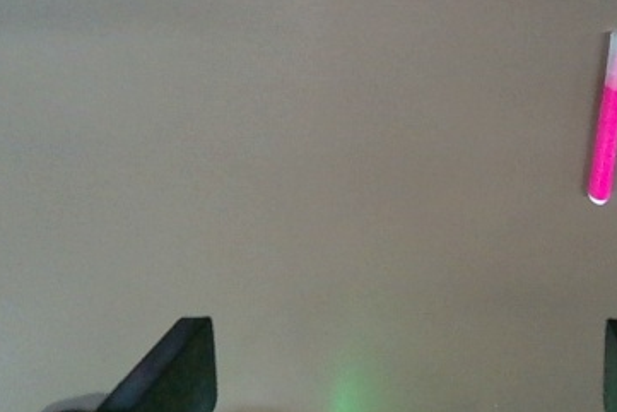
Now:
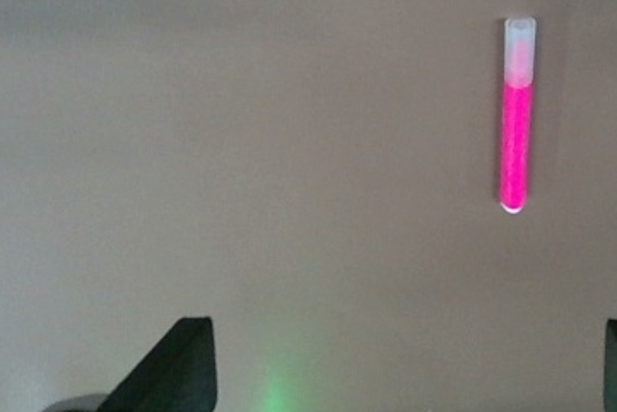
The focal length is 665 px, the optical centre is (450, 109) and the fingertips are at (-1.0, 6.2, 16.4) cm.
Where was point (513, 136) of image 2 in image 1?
[607, 134]
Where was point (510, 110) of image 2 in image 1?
[607, 111]
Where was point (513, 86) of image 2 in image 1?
[612, 89]
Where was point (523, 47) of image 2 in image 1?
out of view
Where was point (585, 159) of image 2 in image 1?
out of view
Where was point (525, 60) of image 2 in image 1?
out of view
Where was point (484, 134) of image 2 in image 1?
[582, 131]
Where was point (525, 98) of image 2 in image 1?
out of view
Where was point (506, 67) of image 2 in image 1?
[608, 72]
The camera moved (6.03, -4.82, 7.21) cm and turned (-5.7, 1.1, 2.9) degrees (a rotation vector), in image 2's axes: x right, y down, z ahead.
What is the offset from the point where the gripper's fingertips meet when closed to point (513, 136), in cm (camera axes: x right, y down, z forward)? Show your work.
Same point in image 1: (607, 134)
Lens distortion: small
Without the rotation = (607, 134) rotated by (5.7, -1.1, -2.9) degrees = (593, 60)
Disparity in x = 593 − 513 = 80 px
Pixels from centre = 593 − 450 = 143 px
Depth = (focal length × move right − pixels from centre × move ahead) / disparity = (665 × 6.03 − 143 × 7.21) / 80 = (4009.95 − 1031.03) / 80 = 2978.92 / 80 = 37.2 cm
Right of the camera = (x − centre x) × depth / focal length = (513 − 450) × 37.2 / 665 = 3.5 cm
Down from the camera = (y − centre y) × depth / focal length = (136 − 109) × 37.2 / 665 = 1.5 cm
Offset = (right, down, depth) − fingertips = (3.5, 1.5, 37.2) − (-1.0, 6.2, 16.4) = (4.5, -4.7, 20.8) cm
Would the fingertips close on that exact spot? no
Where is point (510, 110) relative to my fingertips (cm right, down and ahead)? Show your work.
Same point in image 1: (607, 111)
Lens distortion: small
Without the rotation = (607, 111) rotated by (5.7, -1.1, -2.9) degrees = (593, 37)
Disparity in x = 593 − 510 = 83 px
Pixels from centre = 593 − 450 = 143 px
Depth = (focal length × move right − pixels from centre × move ahead) / disparity = (665 × 6.03 − 143 × 7.21) / 83 = (4009.95 − 1031.03) / 83 = 2978.92 / 83 = 35.9 cm
Right of the camera = (x − centre x) × depth / focal length = (510 − 450) × 35.9 / 665 = 3.2 cm
Down from the camera = (y − centre y) × depth / focal length = (110 − 109) × 35.9 / 665 = 0.1 cm
Offset = (right, down, depth) − fingertips = (3.2, 0.1, 35.9) − (-1.0, 6.2, 16.4) = (4.2, -6.1, 19.5) cm
Would the fingertips close on that exact spot? no
